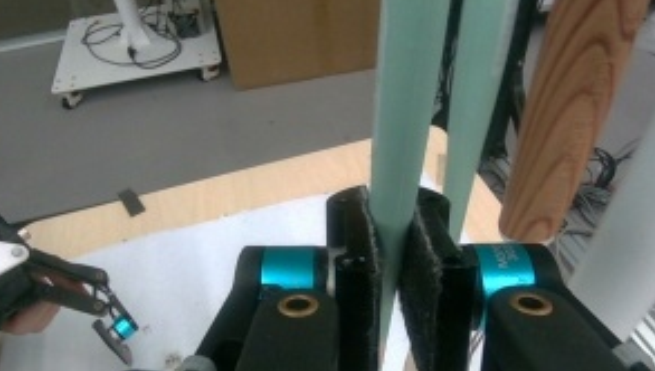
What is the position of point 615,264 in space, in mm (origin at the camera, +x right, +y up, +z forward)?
(65, -18, 107)

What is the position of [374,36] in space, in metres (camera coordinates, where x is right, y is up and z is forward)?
(0.190, 0.598, 1.985)

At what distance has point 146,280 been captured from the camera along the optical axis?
21.06 inches

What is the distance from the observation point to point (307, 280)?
83 millimetres

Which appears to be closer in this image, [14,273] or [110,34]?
[14,273]

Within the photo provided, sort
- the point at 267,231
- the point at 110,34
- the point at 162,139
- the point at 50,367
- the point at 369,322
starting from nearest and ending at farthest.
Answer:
the point at 369,322, the point at 50,367, the point at 267,231, the point at 162,139, the point at 110,34

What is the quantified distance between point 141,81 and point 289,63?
64.0 cm

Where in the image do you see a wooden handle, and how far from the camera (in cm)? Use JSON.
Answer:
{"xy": [575, 86], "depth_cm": 12.3}

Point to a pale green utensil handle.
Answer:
[414, 110]

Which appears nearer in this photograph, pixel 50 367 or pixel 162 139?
pixel 50 367

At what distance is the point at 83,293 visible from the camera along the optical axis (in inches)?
13.87

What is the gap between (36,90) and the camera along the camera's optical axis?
6.816 feet

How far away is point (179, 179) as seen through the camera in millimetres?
1610

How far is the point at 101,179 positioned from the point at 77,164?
0.14 metres

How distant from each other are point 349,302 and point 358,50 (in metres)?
2.01

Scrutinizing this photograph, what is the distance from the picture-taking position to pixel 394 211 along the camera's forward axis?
9.3 centimetres

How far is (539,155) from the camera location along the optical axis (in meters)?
0.14

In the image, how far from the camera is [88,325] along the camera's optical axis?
497 mm

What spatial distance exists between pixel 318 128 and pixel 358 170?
44.17 inches
